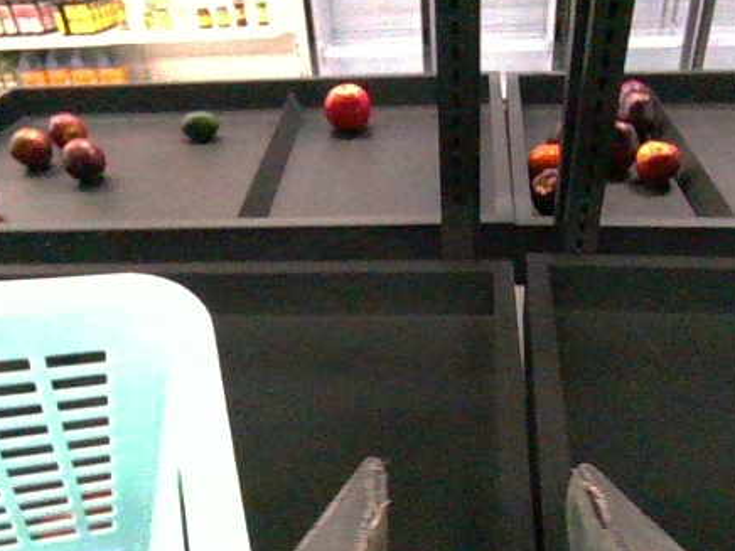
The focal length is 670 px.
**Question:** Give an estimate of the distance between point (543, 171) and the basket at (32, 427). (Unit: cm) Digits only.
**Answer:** 89.7

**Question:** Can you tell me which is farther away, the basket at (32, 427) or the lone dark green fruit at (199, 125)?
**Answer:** lone dark green fruit

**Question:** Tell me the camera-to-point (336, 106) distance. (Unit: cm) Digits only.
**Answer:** 139.7

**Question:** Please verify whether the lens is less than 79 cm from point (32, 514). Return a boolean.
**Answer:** True

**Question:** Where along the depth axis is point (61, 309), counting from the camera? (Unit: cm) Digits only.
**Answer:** 30.7

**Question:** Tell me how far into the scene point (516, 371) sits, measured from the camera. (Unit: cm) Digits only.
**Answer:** 65.7

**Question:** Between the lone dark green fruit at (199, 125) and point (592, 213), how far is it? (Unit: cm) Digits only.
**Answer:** 88.3

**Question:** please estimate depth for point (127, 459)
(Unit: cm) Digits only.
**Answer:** 36.1

